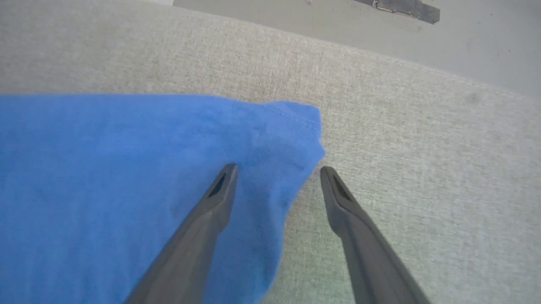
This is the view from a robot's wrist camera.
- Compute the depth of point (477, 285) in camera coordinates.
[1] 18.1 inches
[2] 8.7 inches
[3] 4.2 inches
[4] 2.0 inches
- 3
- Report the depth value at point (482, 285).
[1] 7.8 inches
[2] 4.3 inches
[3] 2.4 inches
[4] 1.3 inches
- 2
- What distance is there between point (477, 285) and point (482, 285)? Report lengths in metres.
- 0.004 metres.
